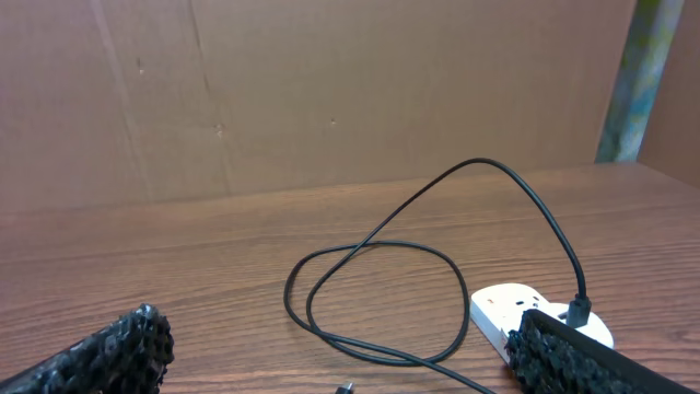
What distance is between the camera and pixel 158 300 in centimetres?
39.4

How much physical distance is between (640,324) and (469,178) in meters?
0.342

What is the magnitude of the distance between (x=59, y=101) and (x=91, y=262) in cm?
28.4

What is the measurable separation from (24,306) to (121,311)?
12.5 cm

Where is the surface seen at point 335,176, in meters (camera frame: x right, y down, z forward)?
(-0.021, -0.033, 0.640)

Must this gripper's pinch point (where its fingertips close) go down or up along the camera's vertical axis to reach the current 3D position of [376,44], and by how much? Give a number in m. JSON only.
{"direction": "up", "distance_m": 0.271}

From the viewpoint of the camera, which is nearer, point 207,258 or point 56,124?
point 207,258

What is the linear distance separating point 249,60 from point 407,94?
25.9 cm

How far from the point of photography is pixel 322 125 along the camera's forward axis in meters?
0.602

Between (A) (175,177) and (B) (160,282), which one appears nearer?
(B) (160,282)

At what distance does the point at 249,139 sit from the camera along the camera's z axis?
0.606 metres

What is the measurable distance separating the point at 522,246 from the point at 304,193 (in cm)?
35.2

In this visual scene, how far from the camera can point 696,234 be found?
0.430 m

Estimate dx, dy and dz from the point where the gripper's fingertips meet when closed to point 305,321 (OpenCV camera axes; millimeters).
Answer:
(-40, 90, 255)

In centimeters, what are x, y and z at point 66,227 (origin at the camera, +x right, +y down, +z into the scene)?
(-46.1, 5.3, 57.6)

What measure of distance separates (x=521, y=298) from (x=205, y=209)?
0.487 metres

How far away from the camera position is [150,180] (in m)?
0.626

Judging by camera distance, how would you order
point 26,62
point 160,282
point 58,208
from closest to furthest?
point 160,282 < point 26,62 < point 58,208

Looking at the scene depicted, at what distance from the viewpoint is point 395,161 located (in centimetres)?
63.4

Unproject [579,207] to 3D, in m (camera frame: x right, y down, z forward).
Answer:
(0.337, 0.018, 0.511)

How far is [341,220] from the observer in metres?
0.523

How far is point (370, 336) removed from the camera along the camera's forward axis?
1.071 feet

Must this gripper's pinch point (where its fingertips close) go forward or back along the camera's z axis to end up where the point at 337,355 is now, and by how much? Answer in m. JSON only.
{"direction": "forward", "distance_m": 0.216}

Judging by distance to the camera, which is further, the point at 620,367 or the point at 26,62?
the point at 26,62

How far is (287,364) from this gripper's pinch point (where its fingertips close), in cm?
24.4

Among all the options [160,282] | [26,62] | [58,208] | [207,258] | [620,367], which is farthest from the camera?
[58,208]

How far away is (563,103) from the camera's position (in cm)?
60.5
